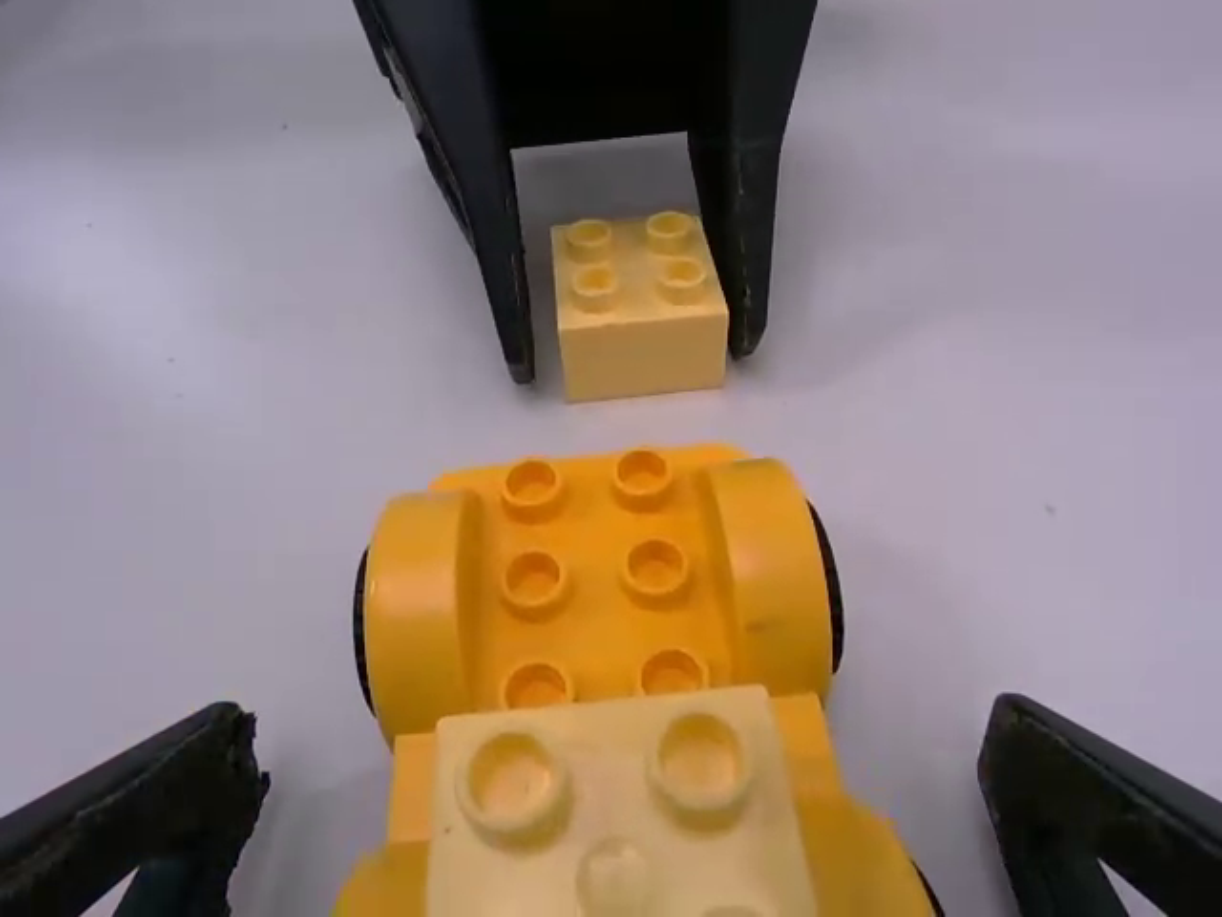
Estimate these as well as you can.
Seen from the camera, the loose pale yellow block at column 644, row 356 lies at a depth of 15 cm.
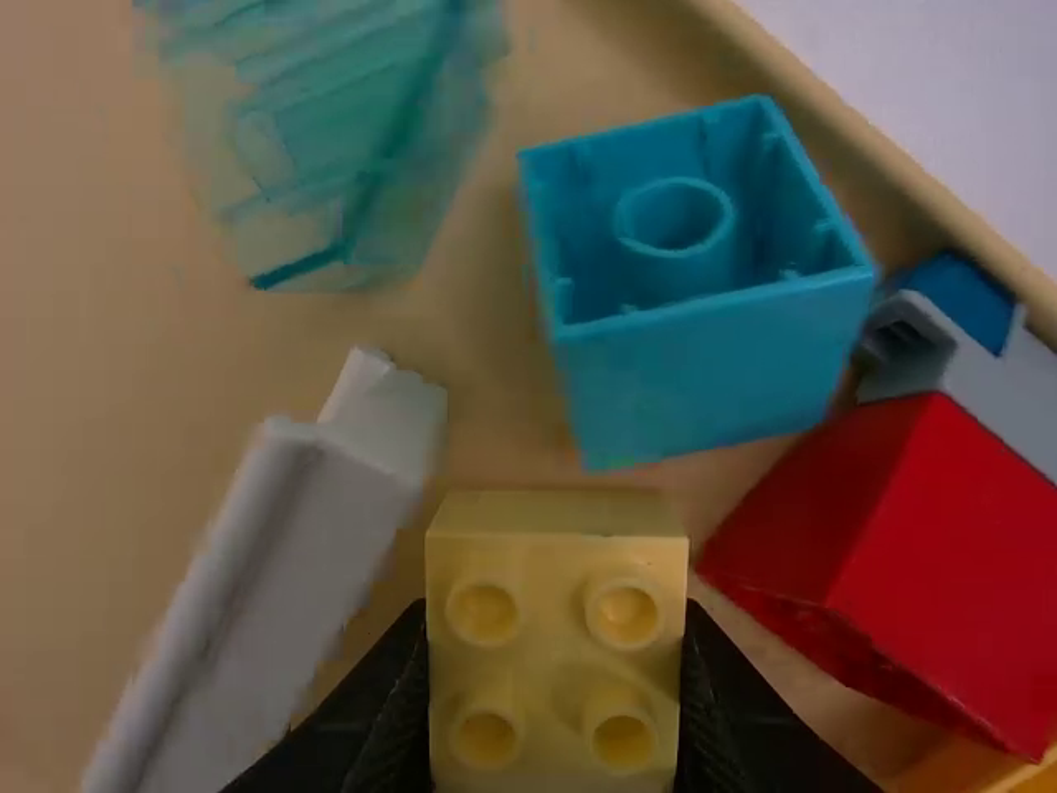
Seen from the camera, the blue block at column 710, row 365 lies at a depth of 7 cm.
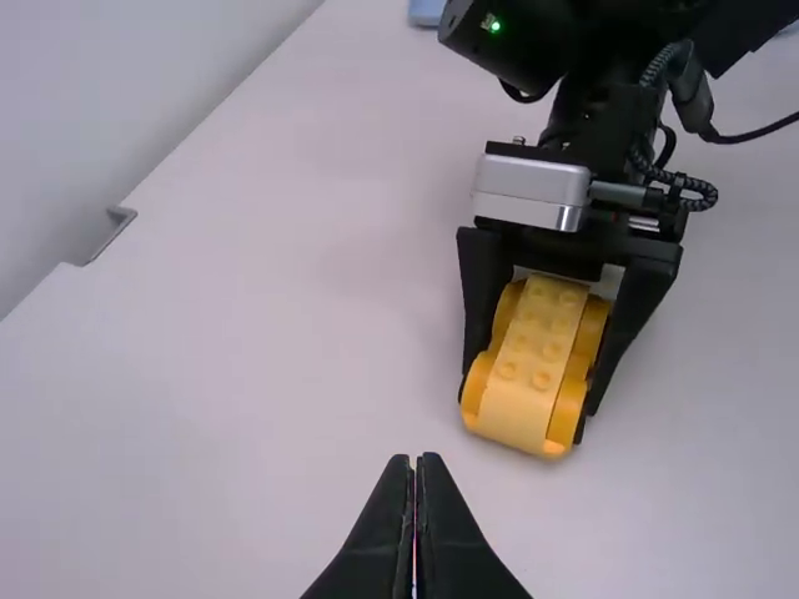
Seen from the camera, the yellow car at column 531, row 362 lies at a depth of 23 cm.
